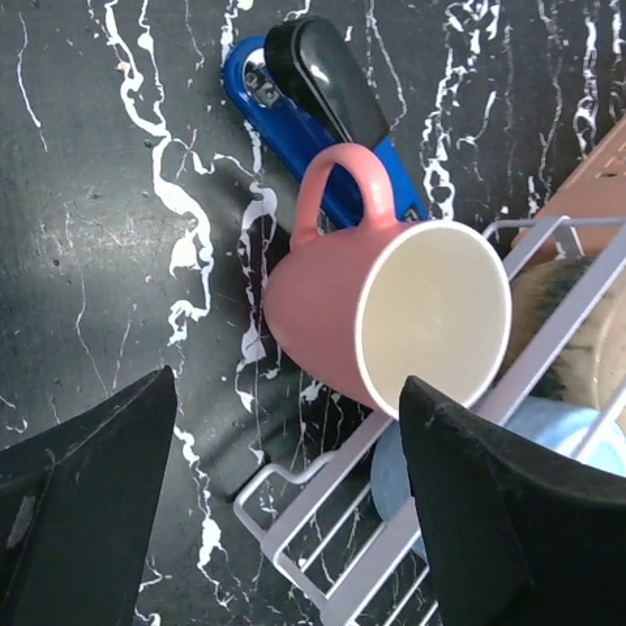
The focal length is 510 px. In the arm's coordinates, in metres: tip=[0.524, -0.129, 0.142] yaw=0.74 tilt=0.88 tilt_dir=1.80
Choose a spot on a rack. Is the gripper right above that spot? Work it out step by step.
Rack: pixel (339, 600)
Spot straight below the gripper: (165, 327)
Error right in the picture ≈ 0.035 m
Error up in the picture ≈ -0.097 m
Picture right, in the arm's axes = (cos(yaw), sin(yaw)) = (cos(0.74), sin(0.74)) = (0.738, 0.674)
Picture up, in the arm's axes = (-sin(yaw), cos(yaw)) = (-0.674, 0.738)
Move = error right × picture right + error up × picture up = 0.035 × (0.738, 0.674) + (-0.097) × (-0.674, 0.738) = (0.091, -0.048) m
Goal = tip + move = (0.524, -0.129) + (0.091, -0.048) = (0.615, -0.177) m
Distance to move = √(0.091² + (-0.048)²) = 0.103 m
Lined up (within 0.02 m)? 0.103 ≥ 0.02, so no
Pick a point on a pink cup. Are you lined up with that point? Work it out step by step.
Pink cup: pixel (408, 313)
Spot straight below the gripper: (165, 327)
Error right in the picture ≈ 0.094 m
Error up in the picture ≈ 0.008 m
Picture right, in the arm's axes = (cos(yaw), sin(yaw)) = (cos(0.74), sin(0.74)) = (0.738, 0.674)
Picture up, in the arm's axes = (-sin(yaw), cos(yaw)) = (-0.674, 0.738)
Move = error right × picture right + error up × picture up = 0.094 × (0.738, 0.674) + 0.008 × (-0.674, 0.738) = (0.064, 0.069) m
Goal = tip + move = (0.524, -0.129) + (0.064, 0.069) = (0.588, -0.060) m
Distance to move = √(0.064² + 0.069²) = 0.094 m
Lined up (within 0.02 m)? 0.094 ≥ 0.02, so no
